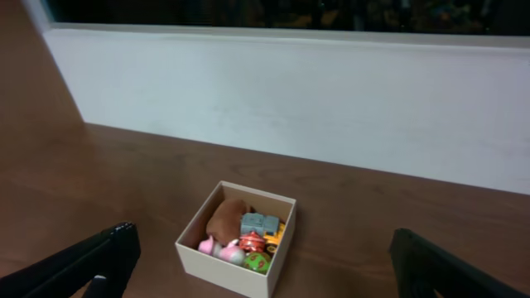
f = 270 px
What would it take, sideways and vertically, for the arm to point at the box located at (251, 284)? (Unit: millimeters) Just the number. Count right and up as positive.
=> -22, -350
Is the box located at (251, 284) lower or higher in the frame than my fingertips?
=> lower
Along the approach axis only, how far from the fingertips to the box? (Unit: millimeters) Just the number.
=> 263
